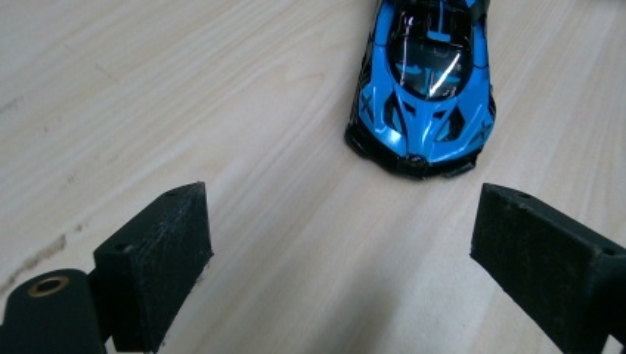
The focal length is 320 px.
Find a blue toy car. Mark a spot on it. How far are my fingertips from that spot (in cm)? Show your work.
Where the fingertips would meet: pixel (340, 198), depth ~ 11.4 cm
Blue toy car: pixel (422, 115), depth ~ 15.3 cm
Ahead = object depth - fingertip depth = 15.3 - 11.4 = 3.9 cm
Right of the fingertips ~ 4.3 cm
Down from the fingertips ~ -3.7 cm
Straight-line distance = sqrt(ahead**2 + right**2 + down**2) = sqrt(3.9**2 + 4.3**2 + (-3.7)**2) = 6.9 cm
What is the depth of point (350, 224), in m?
0.147
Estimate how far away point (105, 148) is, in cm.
15.6
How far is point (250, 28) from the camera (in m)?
0.202
